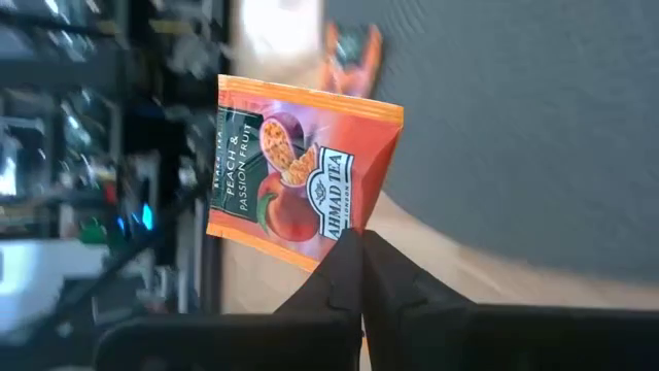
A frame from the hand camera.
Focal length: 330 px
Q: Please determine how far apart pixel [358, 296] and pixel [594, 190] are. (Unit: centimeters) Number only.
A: 10.8
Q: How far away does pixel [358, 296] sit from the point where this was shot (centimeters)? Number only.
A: 6.5
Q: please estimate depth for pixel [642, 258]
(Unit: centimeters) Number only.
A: 10.9
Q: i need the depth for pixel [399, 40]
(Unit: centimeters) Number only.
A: 20.4
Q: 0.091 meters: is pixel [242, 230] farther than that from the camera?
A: Yes.
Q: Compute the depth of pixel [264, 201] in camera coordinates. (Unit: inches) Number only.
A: 4.9
